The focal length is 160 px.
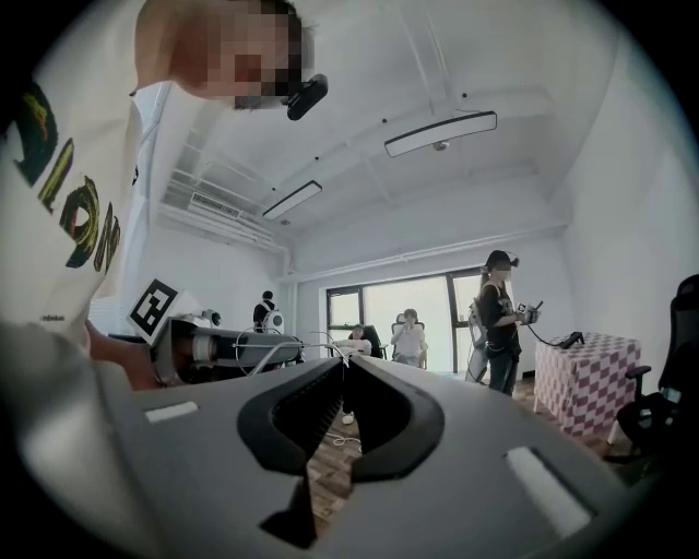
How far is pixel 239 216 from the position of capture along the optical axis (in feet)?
9.730

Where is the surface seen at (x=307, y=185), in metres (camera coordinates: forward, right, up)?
(2.055, -0.587, 1.255)

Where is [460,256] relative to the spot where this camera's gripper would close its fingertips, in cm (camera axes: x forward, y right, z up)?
(236.0, 184.7, 40.2)

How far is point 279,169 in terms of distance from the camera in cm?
228.4

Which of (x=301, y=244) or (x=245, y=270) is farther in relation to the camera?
(x=301, y=244)

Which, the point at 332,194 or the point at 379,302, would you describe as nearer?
the point at 332,194

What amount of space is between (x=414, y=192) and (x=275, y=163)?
2.453 meters

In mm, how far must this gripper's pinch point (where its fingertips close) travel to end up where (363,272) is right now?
3215

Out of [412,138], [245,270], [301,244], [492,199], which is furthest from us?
[301,244]

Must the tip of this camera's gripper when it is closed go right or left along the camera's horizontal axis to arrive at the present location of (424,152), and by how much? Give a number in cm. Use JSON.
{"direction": "right", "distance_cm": 110.0}

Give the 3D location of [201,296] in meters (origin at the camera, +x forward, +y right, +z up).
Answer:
(2.605, -2.934, -0.387)

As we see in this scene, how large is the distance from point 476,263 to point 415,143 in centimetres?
203.2

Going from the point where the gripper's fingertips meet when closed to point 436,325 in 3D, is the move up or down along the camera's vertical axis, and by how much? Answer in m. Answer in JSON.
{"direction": "down", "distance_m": 0.832}

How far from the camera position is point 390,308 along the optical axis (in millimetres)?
3190

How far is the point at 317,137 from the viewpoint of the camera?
1.815 meters

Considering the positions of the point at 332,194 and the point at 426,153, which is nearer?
the point at 426,153

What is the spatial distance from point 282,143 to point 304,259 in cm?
247.1

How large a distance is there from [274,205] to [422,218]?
2.494 meters

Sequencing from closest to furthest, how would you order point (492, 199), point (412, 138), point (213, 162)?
1. point (412, 138)
2. point (213, 162)
3. point (492, 199)

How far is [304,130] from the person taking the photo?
1.693 metres

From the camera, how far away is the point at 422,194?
8.912 ft

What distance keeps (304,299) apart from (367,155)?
3.305 metres

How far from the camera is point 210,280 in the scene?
278.2 cm

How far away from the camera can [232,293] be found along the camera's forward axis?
3099mm

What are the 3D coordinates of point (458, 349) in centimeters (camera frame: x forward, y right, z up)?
(243.9, 186.6, -126.9)

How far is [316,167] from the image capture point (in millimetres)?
2326

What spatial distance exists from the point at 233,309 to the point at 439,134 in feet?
14.532
